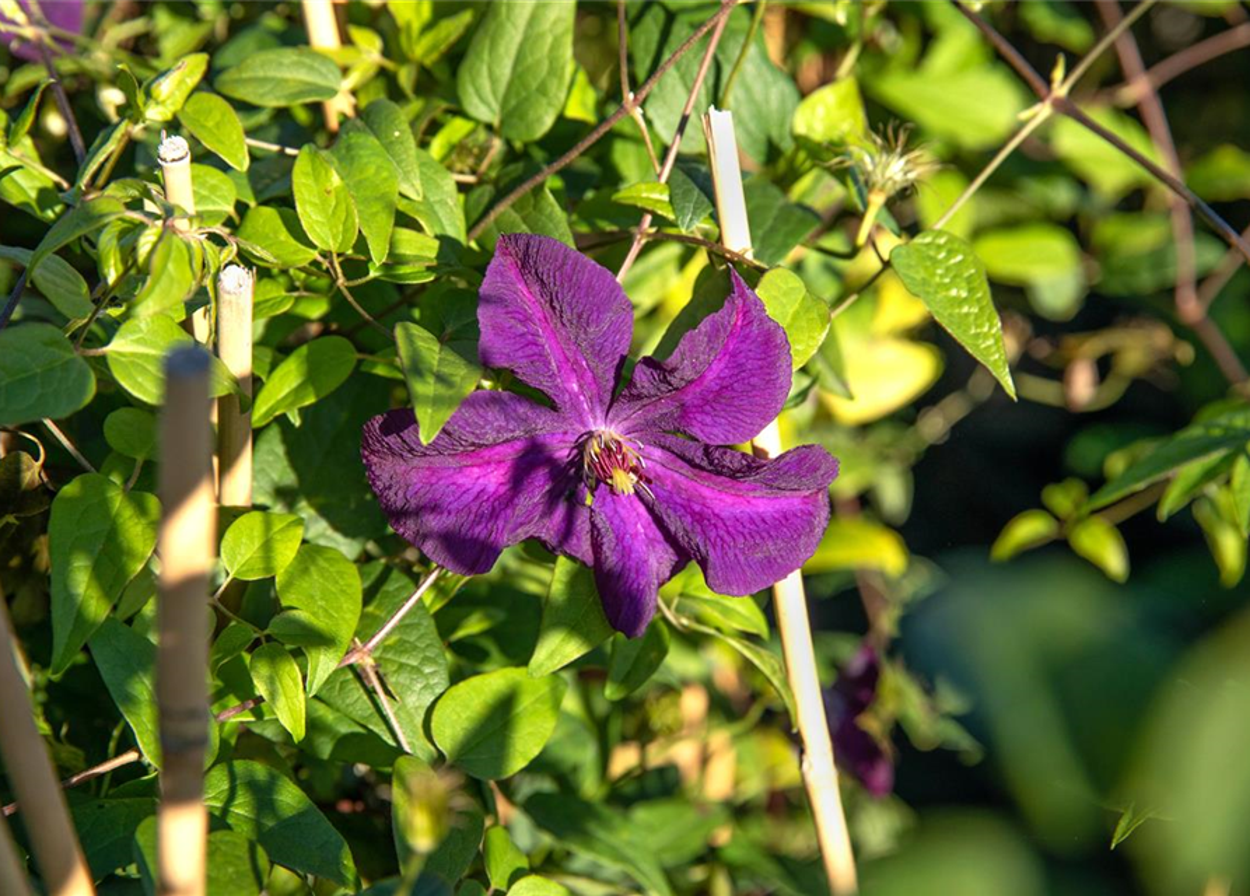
Prompt: So how far away from us is the purple clematis flower near <609, 444> in this picture? A rough figure will do. Use a full sentence.
Response: The purple clematis flower near <609, 444> appears at a camera distance of 567 mm.

Prompt: Okay, the clematis petal near <479, 482> versus the surface at <552, 769>: which one's closer to the camera? Use a full sentence.
Response: Of the clematis petal near <479, 482> and the surface at <552, 769>, the camera is closer to the clematis petal near <479, 482>.

Prompt: The surface at <988, 651> nearer to the lens than the small green leaflet near <94, 556>?
Response: Yes

Prompt: How far does the camera sit from the bamboo cane near <242, 371>? A rough figure will do. Use a full sentence.
Response: The picture puts the bamboo cane near <242, 371> at a depth of 540 mm.

Prompt: How far off is the surface at <223, 133> from whoever took this picture? A rough figure will do. Tell me briefly.
Response: The surface at <223, 133> is at a depth of 574 mm.

Prompt: Kindly provide the distance between the purple clematis flower near <609, 444> and the bamboo cane near <242, 371>. A rough figure will do. Use a full sentence.
Response: The bamboo cane near <242, 371> lies at a distance from the purple clematis flower near <609, 444> of about 110 mm.

Prompt: From this vantage point, how far off is the surface at <494, 485>? A rough figure will do. Use a full sentence.
Response: From where the picture was taken, the surface at <494, 485> is about 557 mm away.

